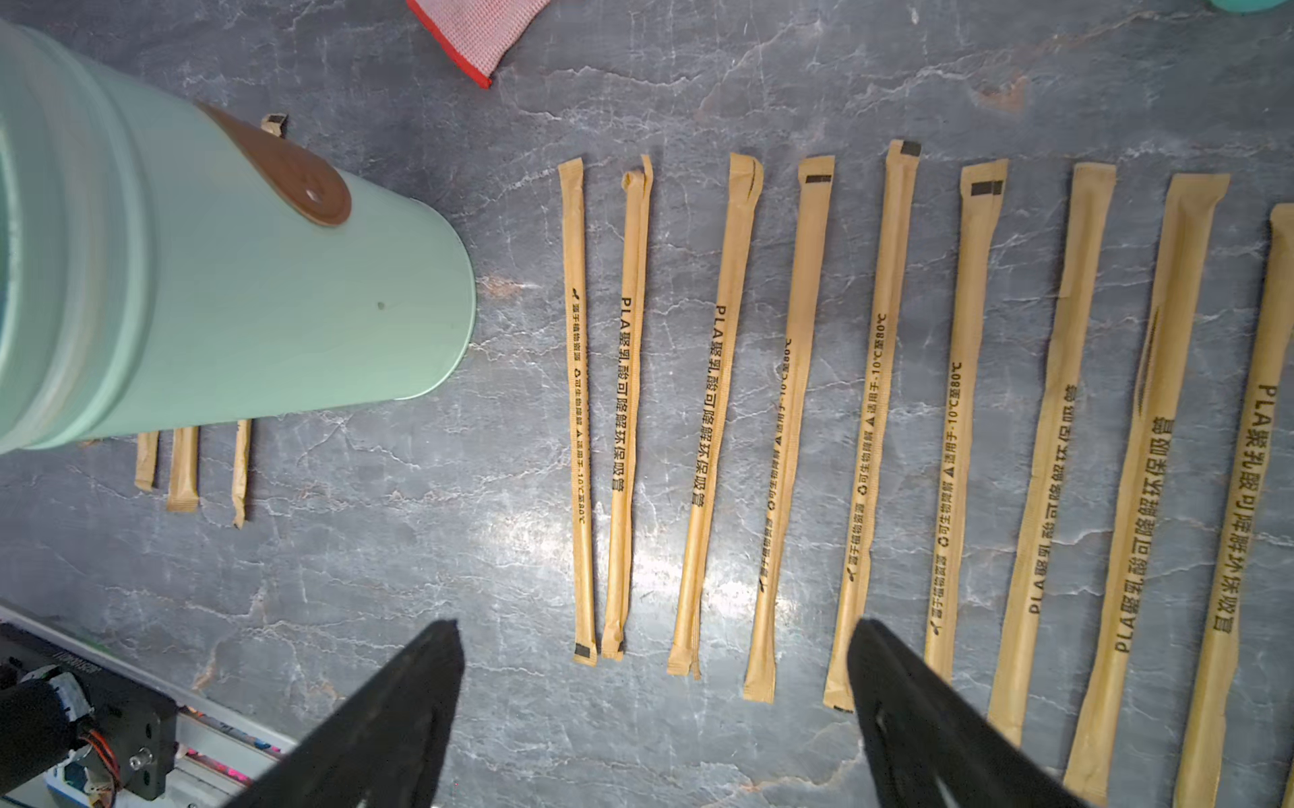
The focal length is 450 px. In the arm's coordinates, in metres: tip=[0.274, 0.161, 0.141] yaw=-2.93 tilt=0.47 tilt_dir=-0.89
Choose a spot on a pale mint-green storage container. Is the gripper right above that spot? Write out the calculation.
Pale mint-green storage container: at (191, 307)
Spot straight below the gripper: (711, 495)
Error right in the picture ≈ -0.130 m
Error up in the picture ≈ 0.070 m
Picture right, in the arm's axes = (cos(yaw), sin(yaw)) = (cos(-2.93), sin(-2.93)) = (-0.978, -0.210)
Picture up, in the arm's axes = (-sin(yaw), cos(yaw)) = (0.210, -0.978)
Move = error right × picture right + error up × picture up = -0.130 × (-0.978, -0.210) + 0.070 × (0.210, -0.978) = (0.142, -0.041) m
Target = tip + move = (0.274, 0.161) + (0.142, -0.041) = (0.416, 0.120) m
Length of the move = √(0.142² + (-0.041)²) = 0.148 m
Lined up (within 0.02 m)? 0.148 ≥ 0.02, so no
